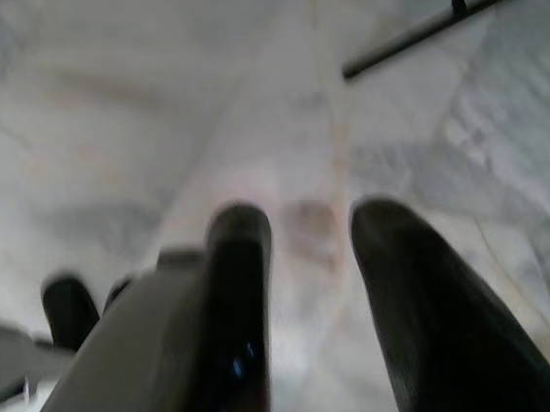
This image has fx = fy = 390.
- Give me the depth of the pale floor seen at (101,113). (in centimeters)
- 59.4 cm.
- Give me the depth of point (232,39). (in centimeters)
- 60.6 cm.
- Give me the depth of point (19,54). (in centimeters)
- 58.7 cm.
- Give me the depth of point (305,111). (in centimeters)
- 61.7 cm.
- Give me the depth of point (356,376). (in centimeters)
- 63.1 cm.
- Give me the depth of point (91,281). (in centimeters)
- 59.7 cm.
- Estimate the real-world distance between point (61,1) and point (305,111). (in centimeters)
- 41.6 cm.
